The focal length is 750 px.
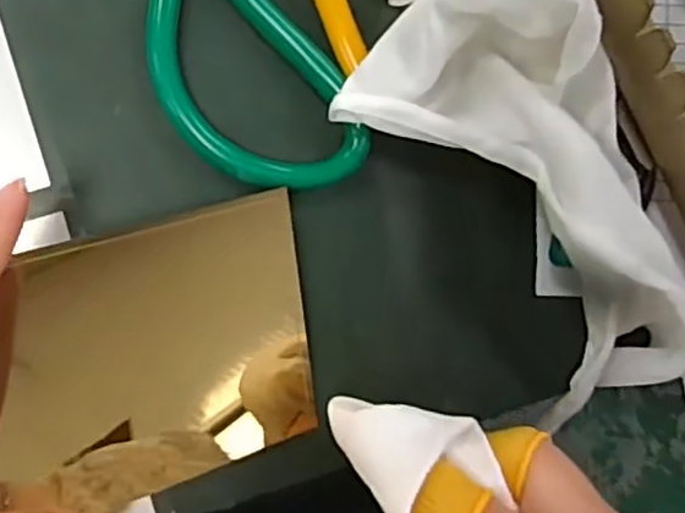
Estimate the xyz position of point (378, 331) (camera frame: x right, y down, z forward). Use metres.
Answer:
(0.011, 0.024, 0.256)

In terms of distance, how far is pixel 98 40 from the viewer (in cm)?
22.8

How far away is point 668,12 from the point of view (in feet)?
0.899

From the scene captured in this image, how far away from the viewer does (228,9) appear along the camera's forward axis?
24.1 cm

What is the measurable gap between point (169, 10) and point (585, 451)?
0.975 metres

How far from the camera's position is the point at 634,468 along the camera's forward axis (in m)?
1.076

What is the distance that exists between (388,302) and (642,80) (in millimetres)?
106

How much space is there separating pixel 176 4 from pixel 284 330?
11.1cm

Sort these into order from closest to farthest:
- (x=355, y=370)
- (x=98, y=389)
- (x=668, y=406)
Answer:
(x=98, y=389) < (x=355, y=370) < (x=668, y=406)

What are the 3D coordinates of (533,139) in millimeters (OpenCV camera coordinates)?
(59, -37, 237)

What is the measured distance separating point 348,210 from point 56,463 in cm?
11.9

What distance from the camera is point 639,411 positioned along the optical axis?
1.067 m

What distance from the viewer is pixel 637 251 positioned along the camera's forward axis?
0.225 m

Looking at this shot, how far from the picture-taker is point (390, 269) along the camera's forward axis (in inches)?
10.15

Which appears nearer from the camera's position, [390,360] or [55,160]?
[55,160]

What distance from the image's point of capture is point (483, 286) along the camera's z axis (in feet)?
0.868

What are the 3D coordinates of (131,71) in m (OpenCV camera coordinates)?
(-0.069, -0.061, 0.233)

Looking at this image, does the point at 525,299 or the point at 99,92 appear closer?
the point at 99,92

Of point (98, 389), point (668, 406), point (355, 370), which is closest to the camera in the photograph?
point (98, 389)

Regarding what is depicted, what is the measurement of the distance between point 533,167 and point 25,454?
0.175m

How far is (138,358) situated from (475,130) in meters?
0.128

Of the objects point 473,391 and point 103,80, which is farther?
point 473,391

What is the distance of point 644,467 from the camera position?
1075mm
